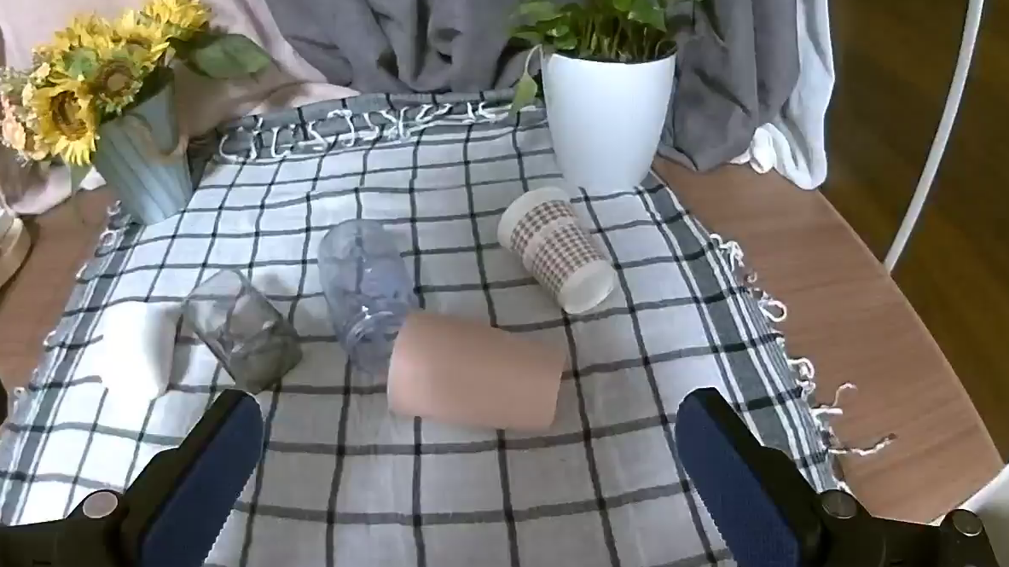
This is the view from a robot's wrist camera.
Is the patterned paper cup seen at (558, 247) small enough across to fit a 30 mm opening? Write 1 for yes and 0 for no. 0
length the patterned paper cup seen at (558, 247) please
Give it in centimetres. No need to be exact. Around 11 cm, longest side.
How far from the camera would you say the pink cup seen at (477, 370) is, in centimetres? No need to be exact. Maybe 32 cm.
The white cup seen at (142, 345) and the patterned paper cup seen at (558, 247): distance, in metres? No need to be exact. 0.35 m or so.
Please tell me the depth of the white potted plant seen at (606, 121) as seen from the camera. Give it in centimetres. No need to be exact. Maybe 49 cm.
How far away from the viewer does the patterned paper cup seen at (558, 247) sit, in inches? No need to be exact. Estimated at 16 in.
